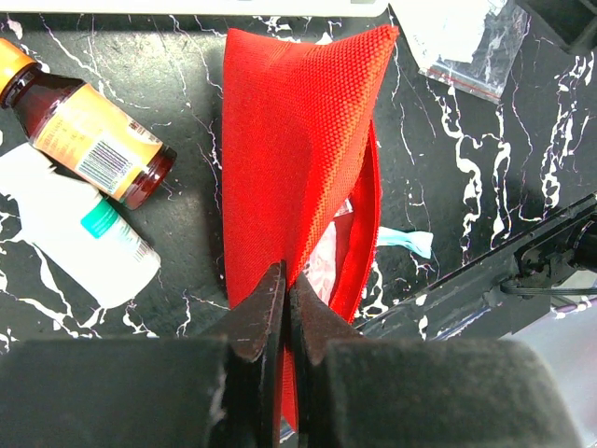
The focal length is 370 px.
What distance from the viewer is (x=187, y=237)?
10.37 inches

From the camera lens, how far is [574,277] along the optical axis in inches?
17.80

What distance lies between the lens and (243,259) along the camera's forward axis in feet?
0.621

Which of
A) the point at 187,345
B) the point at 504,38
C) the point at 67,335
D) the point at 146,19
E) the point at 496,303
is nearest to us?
the point at 187,345

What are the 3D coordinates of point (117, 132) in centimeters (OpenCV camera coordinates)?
(-9.2, -5.0, 19.1)

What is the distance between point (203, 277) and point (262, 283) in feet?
0.556

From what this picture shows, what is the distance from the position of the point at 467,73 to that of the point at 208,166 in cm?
22.9

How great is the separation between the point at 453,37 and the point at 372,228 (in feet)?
0.662

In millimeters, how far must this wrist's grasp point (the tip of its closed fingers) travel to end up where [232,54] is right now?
104

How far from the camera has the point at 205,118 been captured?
24.3 cm

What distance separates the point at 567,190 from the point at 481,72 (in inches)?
7.55

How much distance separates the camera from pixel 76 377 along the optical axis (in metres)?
0.032

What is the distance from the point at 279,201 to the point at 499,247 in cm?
33.4

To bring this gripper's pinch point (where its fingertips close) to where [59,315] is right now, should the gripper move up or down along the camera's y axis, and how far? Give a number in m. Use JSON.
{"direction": "down", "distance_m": 0.042}

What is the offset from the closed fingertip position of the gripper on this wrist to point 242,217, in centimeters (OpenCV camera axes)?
(-2.3, -2.4, 3.2)

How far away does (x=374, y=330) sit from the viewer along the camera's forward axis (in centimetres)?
36.0

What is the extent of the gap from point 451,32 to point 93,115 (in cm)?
26.7

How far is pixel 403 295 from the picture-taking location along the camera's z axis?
35.9cm

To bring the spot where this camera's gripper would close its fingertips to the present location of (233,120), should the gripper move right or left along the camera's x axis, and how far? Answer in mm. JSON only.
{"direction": "left", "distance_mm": 26}

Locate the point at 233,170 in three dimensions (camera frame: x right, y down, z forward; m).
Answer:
(-0.029, -0.028, 0.183)

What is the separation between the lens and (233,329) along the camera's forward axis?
0.272 feet

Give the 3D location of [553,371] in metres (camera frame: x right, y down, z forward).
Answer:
(0.371, 0.206, 0.512)

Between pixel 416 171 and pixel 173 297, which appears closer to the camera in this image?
pixel 173 297

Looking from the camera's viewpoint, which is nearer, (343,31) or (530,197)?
(343,31)

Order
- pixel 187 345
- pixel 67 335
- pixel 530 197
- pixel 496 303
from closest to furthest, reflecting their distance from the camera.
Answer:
pixel 187 345 → pixel 67 335 → pixel 530 197 → pixel 496 303

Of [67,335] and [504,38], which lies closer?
[67,335]

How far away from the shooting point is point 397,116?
11.58 inches
